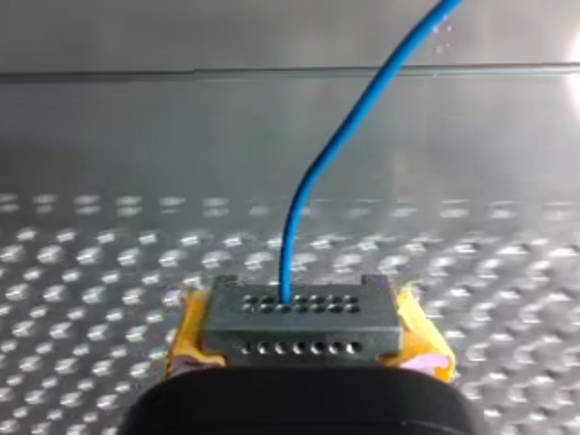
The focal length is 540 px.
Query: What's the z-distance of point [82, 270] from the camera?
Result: I'd say 25.9 centimeters.
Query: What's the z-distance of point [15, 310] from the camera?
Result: I'd say 27.1 centimeters.
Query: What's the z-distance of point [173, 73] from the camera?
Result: I'd say 22.5 centimeters.
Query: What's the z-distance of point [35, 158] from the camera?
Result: I'd say 24.5 centimeters.
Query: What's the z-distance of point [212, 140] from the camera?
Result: I'd say 23.0 centimeters.
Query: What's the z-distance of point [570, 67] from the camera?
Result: I'd say 20.2 centimeters.
